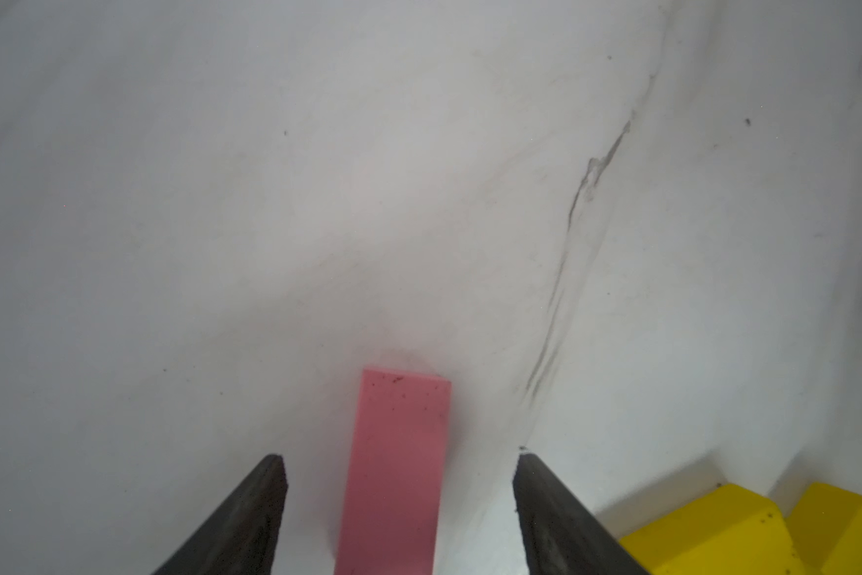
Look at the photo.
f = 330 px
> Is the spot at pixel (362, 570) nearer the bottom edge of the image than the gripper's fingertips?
yes
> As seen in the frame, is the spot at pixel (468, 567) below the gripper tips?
yes
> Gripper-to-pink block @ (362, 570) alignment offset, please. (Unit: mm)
left 12 mm; down 24 mm
